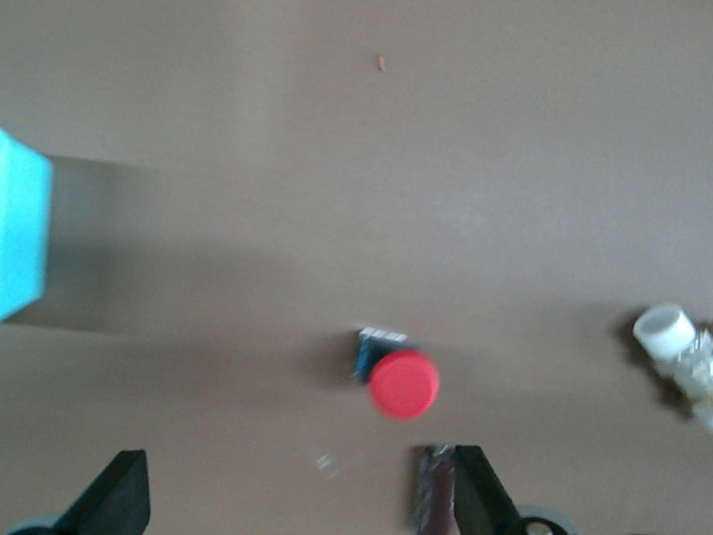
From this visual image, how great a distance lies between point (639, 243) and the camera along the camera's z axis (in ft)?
1.28

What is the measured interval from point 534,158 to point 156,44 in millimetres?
267

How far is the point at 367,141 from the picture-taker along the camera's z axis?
0.35 meters

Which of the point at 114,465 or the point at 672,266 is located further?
the point at 672,266

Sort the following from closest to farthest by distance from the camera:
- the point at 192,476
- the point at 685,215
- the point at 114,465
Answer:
the point at 114,465, the point at 192,476, the point at 685,215

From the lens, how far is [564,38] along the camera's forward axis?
36.6 cm

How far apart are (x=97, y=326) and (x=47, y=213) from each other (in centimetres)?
8.0

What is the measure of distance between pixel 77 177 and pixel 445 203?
247 millimetres

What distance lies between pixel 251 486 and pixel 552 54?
0.37 m

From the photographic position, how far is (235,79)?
33.6 cm

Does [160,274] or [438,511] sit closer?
[160,274]

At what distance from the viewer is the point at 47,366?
0.34 meters

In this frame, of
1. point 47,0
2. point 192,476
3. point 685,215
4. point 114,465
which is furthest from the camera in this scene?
point 685,215

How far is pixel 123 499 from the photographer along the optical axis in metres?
0.13

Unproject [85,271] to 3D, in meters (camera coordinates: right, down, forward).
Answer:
(-0.180, 0.003, 0.336)

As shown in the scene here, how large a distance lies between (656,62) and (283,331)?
0.33 meters

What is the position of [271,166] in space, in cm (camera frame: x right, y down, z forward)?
(-5.7, -6.7, 34.6)

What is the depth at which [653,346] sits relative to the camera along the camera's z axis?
38.0cm

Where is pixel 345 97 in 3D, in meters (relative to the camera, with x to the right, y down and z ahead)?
(-0.008, -0.115, 0.348)

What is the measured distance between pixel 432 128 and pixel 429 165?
1.01 inches

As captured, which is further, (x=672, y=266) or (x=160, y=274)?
(x=672, y=266)

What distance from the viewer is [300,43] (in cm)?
34.0

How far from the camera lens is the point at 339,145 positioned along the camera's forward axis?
1.152ft
